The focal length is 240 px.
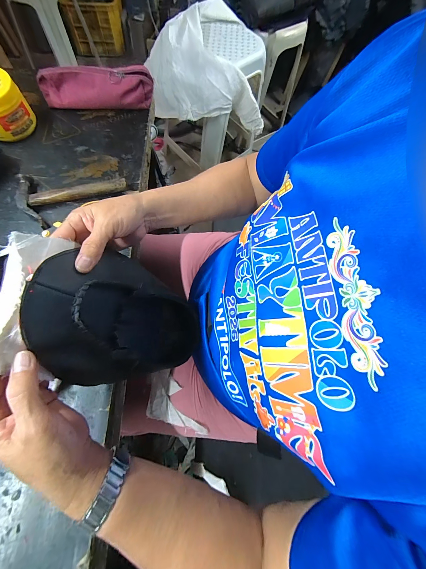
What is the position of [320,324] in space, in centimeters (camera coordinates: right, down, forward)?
(8.2, 2.8, 20.8)

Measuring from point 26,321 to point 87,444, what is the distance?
0.127m

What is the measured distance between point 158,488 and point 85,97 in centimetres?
63.5

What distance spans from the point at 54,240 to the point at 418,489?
0.316 meters

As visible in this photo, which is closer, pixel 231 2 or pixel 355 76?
pixel 355 76

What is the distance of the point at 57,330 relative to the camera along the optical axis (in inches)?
8.50

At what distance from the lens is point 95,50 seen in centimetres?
140.3

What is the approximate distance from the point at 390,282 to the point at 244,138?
135.9 centimetres

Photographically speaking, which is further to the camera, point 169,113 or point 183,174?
point 183,174

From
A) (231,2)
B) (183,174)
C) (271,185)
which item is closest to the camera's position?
(271,185)

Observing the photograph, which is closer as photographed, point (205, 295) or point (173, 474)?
point (173, 474)

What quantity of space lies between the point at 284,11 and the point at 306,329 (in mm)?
1220

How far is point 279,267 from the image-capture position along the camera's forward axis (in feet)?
0.777

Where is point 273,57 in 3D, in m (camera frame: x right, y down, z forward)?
(0.249, -0.944, 0.919)

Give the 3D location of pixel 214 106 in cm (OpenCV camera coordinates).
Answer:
(0.5, -66.2, 81.8)

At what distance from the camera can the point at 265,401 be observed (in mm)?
245

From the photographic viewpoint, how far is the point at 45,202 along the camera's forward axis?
0.380 meters

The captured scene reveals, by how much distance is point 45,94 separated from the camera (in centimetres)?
43.6

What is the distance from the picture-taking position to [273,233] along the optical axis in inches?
9.54

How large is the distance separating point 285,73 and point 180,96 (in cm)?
106.6

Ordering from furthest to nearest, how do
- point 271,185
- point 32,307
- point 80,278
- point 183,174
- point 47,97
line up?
1. point 183,174
2. point 47,97
3. point 271,185
4. point 80,278
5. point 32,307

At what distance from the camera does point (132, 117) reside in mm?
465

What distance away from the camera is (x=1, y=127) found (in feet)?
1.241
